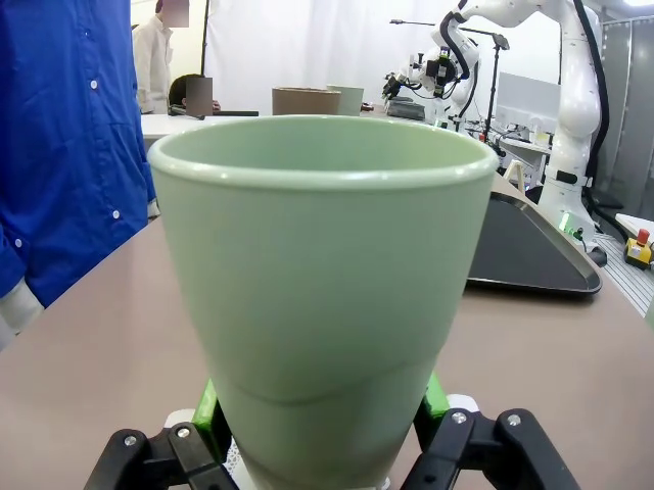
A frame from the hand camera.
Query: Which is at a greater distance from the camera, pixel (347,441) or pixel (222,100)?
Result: pixel (222,100)
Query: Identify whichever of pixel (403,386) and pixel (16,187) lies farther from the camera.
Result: pixel (16,187)
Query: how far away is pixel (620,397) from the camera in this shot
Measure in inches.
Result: 7.2in
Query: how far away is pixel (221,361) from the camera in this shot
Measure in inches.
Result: 3.1in
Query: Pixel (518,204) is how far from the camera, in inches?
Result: 22.4in
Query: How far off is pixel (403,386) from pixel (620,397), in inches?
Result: 8.9in
